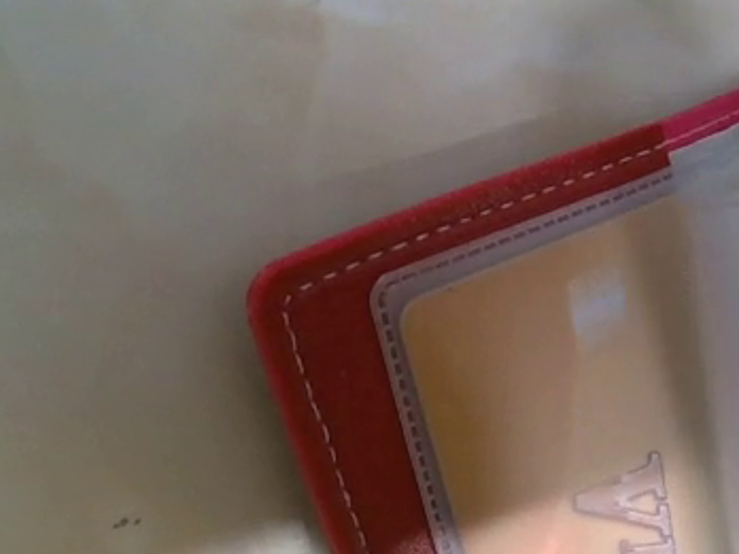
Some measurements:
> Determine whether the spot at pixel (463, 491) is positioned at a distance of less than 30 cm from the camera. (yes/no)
Yes
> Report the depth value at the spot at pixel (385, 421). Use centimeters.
The spot at pixel (385, 421) sits about 9.7 cm away.
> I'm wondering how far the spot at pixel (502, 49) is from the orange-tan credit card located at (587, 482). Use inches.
I'd say 2.3 in.
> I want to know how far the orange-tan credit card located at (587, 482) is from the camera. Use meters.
Depth: 0.110 m.
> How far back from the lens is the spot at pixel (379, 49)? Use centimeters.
Somewhere near 9.7 cm.
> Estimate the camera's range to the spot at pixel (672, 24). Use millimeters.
Looks like 111 mm.
